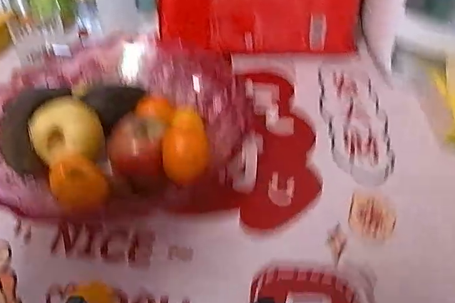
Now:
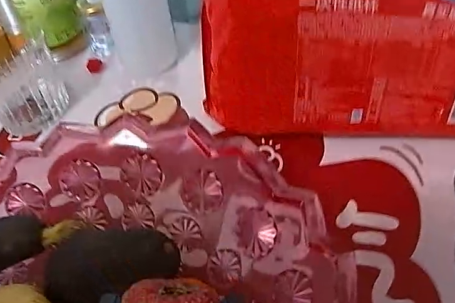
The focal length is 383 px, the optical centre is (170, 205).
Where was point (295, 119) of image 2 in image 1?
[212, 45]
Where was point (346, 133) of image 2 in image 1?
[244, 51]
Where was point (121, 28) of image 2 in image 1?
[105, 6]
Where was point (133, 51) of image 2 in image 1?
[111, 20]
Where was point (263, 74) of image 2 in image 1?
[193, 20]
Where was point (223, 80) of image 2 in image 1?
[169, 24]
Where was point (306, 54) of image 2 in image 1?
[216, 6]
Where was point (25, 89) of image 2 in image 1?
[40, 42]
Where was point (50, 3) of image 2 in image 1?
out of view
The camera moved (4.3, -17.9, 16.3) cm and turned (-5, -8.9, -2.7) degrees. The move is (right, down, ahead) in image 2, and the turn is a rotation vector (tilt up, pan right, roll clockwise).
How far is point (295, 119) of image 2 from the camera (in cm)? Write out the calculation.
Match in image 1: (212, 45)
Lens distortion: too large to triangulate
Estimated depth ≈ 27.8 cm
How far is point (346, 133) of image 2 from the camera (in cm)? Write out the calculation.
Match in image 1: (244, 51)
Lens distortion: too large to triangulate
Estimated depth ≈ 28.4 cm
